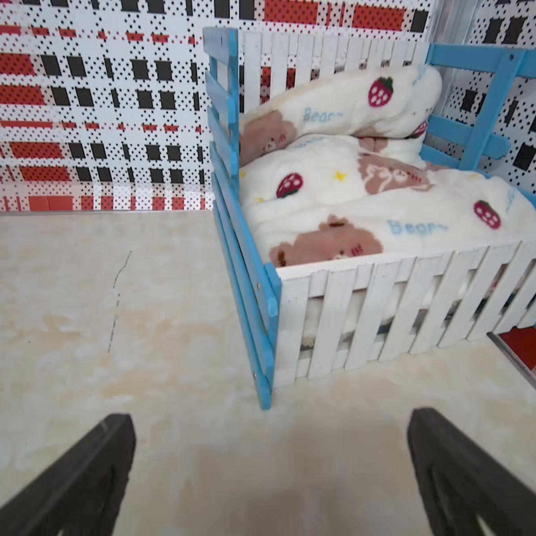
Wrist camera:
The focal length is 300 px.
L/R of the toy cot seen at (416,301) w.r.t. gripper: Right.
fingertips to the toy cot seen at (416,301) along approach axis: 12.4 centimeters.
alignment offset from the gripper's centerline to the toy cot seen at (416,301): 10.8 centimeters to the right, then 3.4 centimeters down.
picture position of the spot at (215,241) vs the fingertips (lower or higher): Higher.
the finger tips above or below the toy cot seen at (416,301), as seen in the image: Below.
